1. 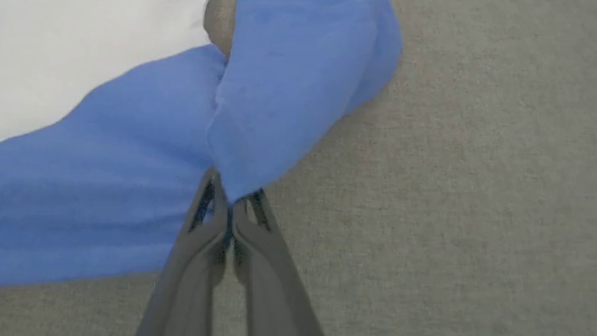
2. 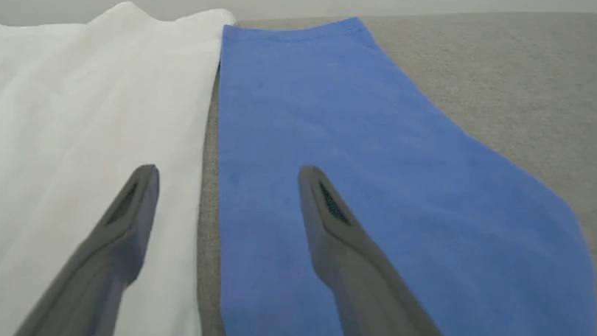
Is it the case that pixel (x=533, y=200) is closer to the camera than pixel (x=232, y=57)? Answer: Yes.
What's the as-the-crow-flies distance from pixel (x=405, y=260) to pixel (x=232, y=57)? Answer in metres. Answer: About 0.170 m.
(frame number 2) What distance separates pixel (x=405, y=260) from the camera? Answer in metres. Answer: About 0.138 m.
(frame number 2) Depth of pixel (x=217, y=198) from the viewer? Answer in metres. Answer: About 0.147 m.
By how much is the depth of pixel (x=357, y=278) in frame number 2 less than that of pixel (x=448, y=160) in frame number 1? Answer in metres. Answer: 0.152 m.
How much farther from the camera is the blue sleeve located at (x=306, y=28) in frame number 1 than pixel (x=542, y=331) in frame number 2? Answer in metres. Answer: 0.103 m.
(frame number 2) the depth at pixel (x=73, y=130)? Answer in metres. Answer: About 0.166 m.
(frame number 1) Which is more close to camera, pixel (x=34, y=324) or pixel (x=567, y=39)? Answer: Pixel (x=34, y=324).
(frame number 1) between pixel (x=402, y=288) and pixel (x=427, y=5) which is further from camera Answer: Pixel (x=427, y=5).
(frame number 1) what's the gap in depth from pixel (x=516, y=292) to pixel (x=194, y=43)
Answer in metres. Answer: About 0.032 m.
